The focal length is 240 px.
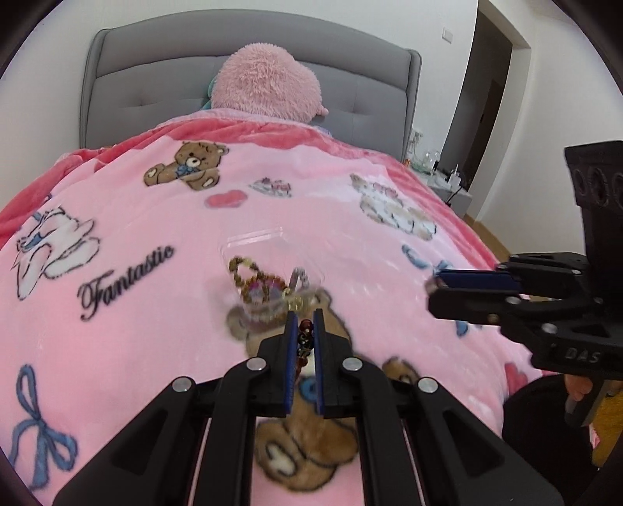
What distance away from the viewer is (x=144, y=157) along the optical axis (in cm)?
44.5

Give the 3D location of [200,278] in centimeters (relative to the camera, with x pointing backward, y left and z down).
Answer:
(-28.4, 13.7, 2.1)

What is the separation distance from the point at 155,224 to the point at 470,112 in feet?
14.167

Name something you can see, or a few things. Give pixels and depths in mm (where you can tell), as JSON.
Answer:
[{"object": "fluffy pink pillow", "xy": [268, 81], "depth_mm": 616}, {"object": "brown bead bracelet", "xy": [243, 272]}, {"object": "pink blanket", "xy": [117, 331], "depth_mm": 196}, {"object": "headboard", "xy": [155, 78]}, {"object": "clear plastic container", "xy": [268, 268]}]

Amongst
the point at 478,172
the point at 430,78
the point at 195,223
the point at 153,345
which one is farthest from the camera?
the point at 478,172

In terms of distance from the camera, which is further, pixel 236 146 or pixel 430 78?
pixel 430 78

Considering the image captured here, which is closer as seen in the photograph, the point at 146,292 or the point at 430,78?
the point at 146,292

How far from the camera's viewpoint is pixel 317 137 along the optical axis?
692 millimetres

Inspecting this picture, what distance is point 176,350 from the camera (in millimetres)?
209

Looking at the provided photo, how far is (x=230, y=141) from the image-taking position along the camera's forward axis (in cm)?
56.7

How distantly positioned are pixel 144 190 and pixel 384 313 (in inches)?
19.42

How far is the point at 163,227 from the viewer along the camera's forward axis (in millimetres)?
326

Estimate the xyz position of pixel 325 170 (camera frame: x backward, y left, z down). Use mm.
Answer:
(-609, -46, -246)

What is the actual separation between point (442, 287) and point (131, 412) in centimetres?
27.2

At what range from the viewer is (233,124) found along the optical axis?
0.602 metres

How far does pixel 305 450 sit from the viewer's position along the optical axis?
0.163m

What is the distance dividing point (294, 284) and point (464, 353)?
10.17 inches

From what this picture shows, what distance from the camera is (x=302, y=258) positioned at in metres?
0.350
